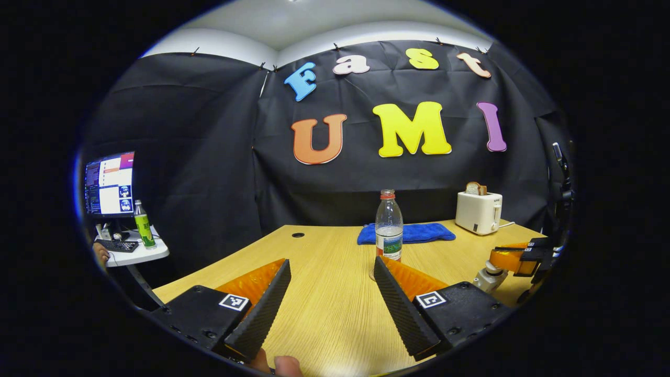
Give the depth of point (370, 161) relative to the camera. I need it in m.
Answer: About 0.707 m.
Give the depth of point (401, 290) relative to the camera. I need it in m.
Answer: About 0.083 m.
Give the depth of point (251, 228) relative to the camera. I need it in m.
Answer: About 0.848 m.
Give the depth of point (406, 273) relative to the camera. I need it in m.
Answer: About 0.106 m.
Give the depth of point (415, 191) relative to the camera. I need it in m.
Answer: About 0.654 m.
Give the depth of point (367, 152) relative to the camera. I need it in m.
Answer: About 0.710 m.
